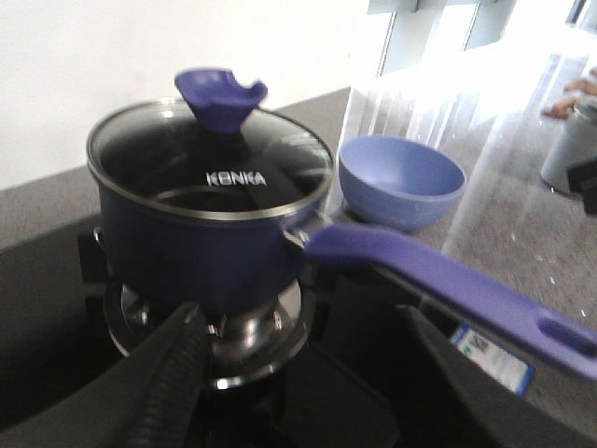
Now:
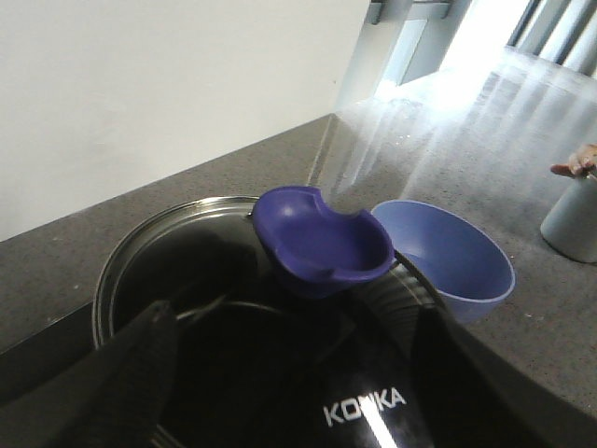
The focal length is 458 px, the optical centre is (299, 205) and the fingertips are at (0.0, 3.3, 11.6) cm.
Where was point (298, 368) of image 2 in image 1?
[198, 159]
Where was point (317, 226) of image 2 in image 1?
[225, 92]
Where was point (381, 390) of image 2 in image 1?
[248, 171]
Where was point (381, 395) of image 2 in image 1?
[247, 173]
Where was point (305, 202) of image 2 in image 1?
[219, 77]
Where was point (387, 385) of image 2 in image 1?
[254, 170]
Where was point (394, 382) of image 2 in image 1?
[259, 170]
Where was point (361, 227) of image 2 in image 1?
[254, 90]
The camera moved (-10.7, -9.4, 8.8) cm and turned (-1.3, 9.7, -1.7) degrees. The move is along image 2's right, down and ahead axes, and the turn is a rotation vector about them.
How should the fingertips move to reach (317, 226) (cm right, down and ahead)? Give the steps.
In image 1: (225, 92)
Lens distortion: small
Without the rotation = (225, 92) rotated by (1.3, -9.7, 1.7) degrees = (145, 72)
Parallax in x = 145 - 317 = -172 px
Pixels from centre = 145 - 299 = -154 px
Depth = (focal length * move right - pixels from centre * move ahead) / parallax = (458 * (-10.7) - (-154) * 8.8) / (-172) = (-4900.6 - (-1355.2)) / (-172) = -3545.4 / (-172) = 20.6 cm
Right of the camera = (x - centre x) * depth / focal length = (317 - 299) * 20.6 / 458 = 0.8 cm
Down from the camera = (y - centre y) * depth / focal length = (226 - 205) * 20.6 / 458 = 0.9 cm
From the fingertips = (right, down, depth) - fingertips = (0.8, 0.9, 20.6) - (0.0, 3.3, 11.6) = (0.8, -2.4, 9.0) cm
Would the fingertips close on that exact spot? no
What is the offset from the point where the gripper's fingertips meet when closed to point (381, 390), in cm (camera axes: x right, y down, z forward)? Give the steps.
In image 1: (248, 171)
Lens distortion: small
Without the rotation = (248, 171) rotated by (1.3, -9.7, 1.7) degrees = (168, 156)
Parallax in y = 156 - 390 = -234 px
Pixels from centre = 156 - 205 = -49 px
Depth = (focal length * move down - pixels from centre * move ahead) / parallax = (458 * (-9.4) - (-49) * 8.8) / (-234) = (-4305.2 - (-431.2)) / (-234) = -3874 / (-234) = 16.6 cm
Right of the camera = (x - centre x) * depth / focal length = (381 - 299) * 16.6 / 458 = 3.0 cm
Down from the camera = (y - centre y) * depth / focal length = (390 - 205) * 16.6 / 458 = 6.7 cm
From the fingertips = (right, down, depth) - fingertips = (3.0, 6.7, 16.6) - (0.0, 3.3, 11.6) = (3.0, 3.4, 5.0) cm
Would the fingertips close on that exact spot? no
